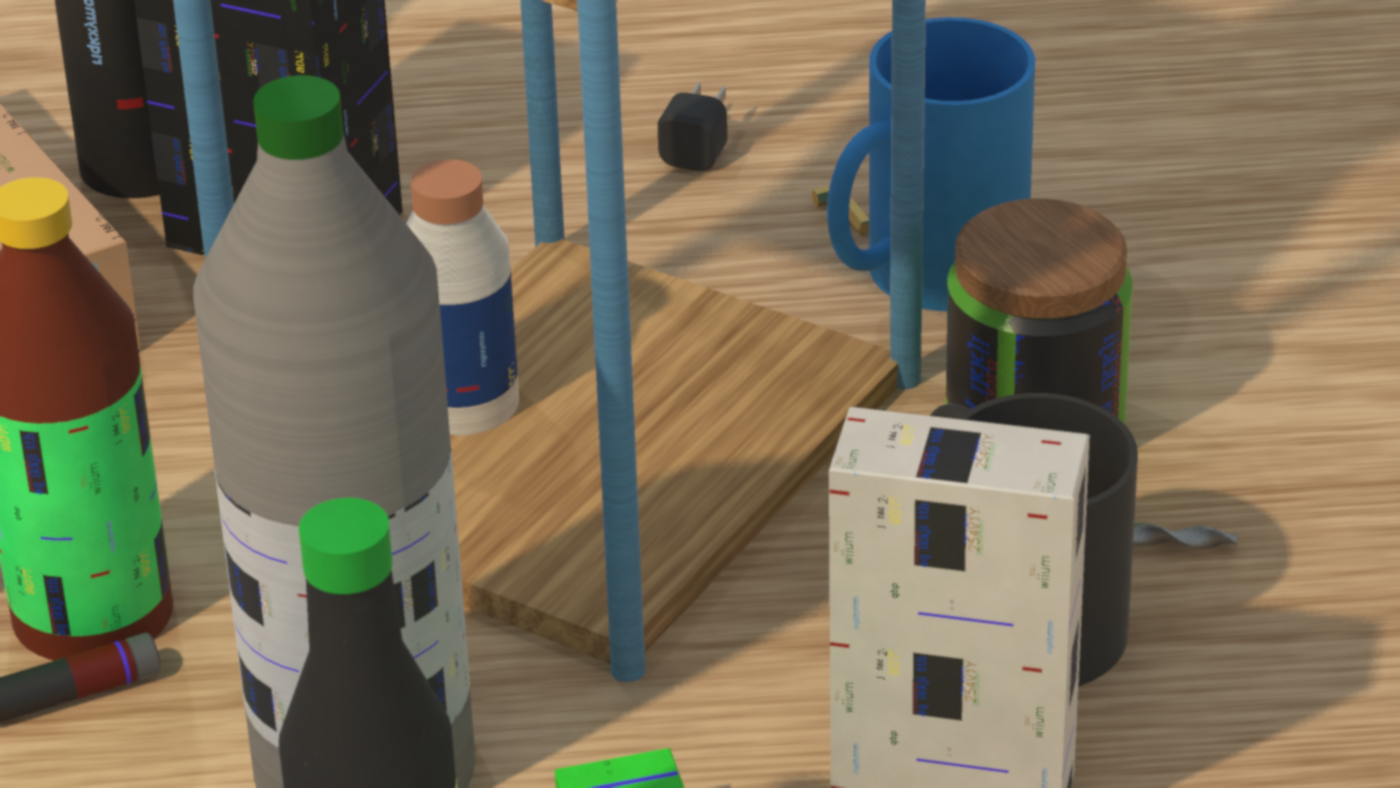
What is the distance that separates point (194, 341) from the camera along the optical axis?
69.41 inches

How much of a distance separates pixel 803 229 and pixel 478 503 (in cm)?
26.4

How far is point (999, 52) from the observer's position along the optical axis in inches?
69.19

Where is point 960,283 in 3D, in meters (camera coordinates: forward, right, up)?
(1.636, 0.110, 0.047)

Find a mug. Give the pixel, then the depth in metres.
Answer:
[957,146], 1.714 metres

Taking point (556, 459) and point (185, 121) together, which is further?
point (185, 121)

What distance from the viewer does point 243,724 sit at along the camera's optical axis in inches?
61.06

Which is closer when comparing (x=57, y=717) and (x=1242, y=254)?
(x=57, y=717)

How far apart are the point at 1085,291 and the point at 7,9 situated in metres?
0.67

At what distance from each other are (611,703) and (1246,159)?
0.49m

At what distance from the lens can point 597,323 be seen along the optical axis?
4.796 feet

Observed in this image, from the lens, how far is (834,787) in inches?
58.87

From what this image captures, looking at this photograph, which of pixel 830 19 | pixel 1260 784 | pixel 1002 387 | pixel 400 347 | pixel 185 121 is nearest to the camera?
pixel 400 347

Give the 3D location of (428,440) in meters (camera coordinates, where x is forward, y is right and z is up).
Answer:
(1.407, -0.099, -0.017)

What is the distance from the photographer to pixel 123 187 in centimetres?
185.5

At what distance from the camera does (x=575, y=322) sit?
5.721 ft

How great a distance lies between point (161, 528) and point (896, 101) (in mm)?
356

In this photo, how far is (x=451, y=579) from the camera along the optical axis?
4.775 feet
